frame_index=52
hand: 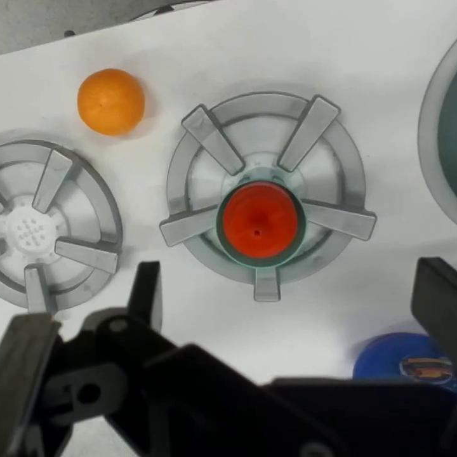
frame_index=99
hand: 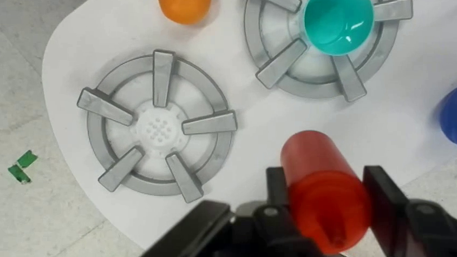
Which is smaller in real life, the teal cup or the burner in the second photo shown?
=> The teal cup
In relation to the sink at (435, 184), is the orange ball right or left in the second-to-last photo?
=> Left
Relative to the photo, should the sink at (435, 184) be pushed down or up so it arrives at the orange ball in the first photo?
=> Up
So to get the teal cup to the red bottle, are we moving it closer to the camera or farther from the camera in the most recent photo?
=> Closer
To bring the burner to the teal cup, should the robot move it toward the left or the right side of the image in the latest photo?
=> Right
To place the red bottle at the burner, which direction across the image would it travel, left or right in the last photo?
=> Left
